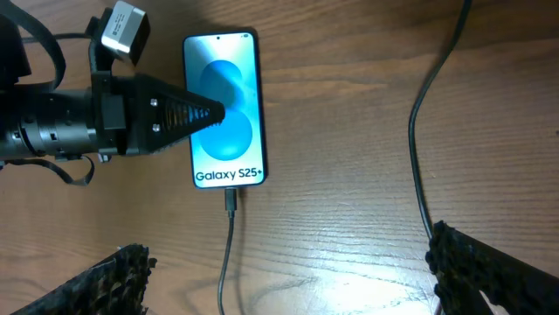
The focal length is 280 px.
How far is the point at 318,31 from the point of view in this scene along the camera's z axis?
0.268 m

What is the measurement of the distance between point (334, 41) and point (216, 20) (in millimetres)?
138

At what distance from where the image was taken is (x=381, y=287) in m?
0.259

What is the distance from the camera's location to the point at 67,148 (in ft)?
0.755

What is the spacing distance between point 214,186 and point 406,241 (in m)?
0.195

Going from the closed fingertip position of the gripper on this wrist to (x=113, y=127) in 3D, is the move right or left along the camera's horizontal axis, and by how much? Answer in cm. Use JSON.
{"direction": "left", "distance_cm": 12.5}

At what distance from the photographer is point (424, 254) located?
0.243 meters

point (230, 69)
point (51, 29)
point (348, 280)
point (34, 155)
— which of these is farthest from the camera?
point (51, 29)

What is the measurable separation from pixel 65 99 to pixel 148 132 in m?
0.069

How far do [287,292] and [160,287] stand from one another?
183 millimetres

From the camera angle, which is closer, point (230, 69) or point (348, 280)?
point (348, 280)

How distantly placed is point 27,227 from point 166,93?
1.519 feet

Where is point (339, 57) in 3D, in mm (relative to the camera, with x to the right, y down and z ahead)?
(58, -91, 261)

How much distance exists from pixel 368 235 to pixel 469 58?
169 mm

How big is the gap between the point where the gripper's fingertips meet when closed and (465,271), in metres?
0.055

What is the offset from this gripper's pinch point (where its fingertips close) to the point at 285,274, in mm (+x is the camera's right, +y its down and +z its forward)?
(9, 89, 202)

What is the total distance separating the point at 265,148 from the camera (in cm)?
29.7

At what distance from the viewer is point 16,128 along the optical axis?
0.214 m

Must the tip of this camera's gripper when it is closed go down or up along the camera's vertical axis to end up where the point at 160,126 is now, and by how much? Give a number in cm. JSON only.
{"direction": "up", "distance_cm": 6.0}

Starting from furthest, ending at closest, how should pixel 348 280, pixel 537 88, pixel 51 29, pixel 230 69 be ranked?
1. pixel 51 29
2. pixel 230 69
3. pixel 348 280
4. pixel 537 88

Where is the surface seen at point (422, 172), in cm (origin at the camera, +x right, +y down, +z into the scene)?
(12.3, 1.4, 24.0)

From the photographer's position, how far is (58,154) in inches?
9.18

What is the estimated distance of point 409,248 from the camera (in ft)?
0.810

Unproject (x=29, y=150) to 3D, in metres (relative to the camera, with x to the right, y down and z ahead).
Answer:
(-0.196, -0.004, 0.222)

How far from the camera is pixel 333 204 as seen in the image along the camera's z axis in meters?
0.272

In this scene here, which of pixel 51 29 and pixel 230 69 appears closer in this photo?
pixel 230 69

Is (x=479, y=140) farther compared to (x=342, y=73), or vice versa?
(x=342, y=73)
